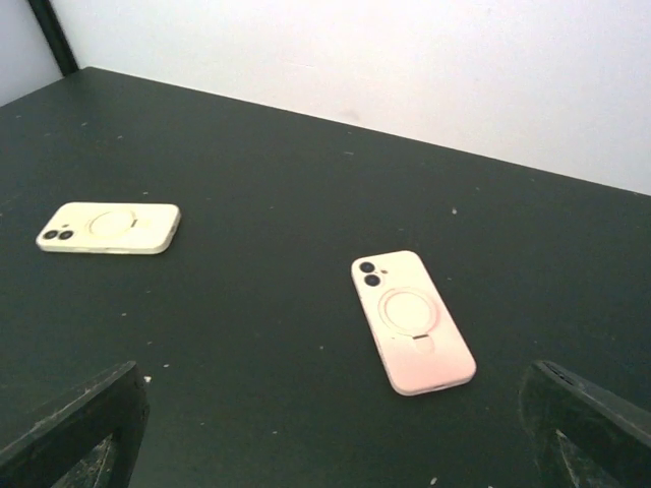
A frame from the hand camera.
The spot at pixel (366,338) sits 37 centimeters from the camera.
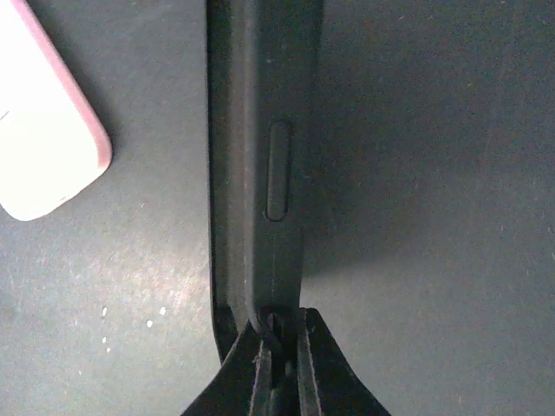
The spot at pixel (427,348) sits 15 centimeters from the camera.
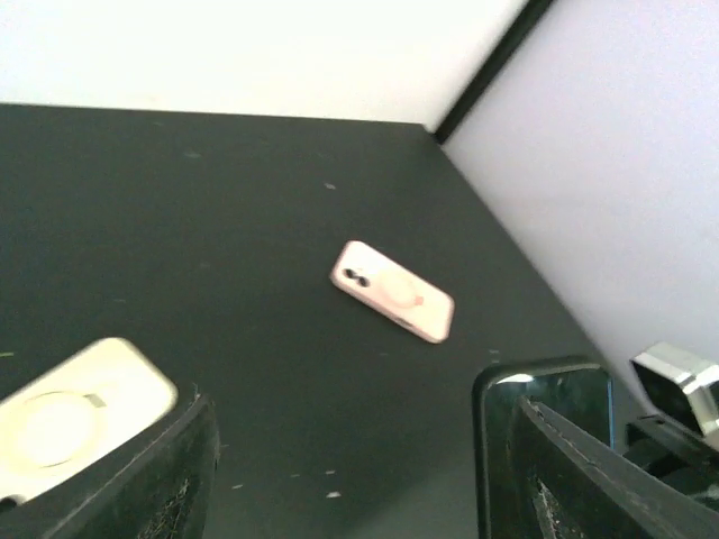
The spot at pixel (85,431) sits 30 centimeters from the camera.
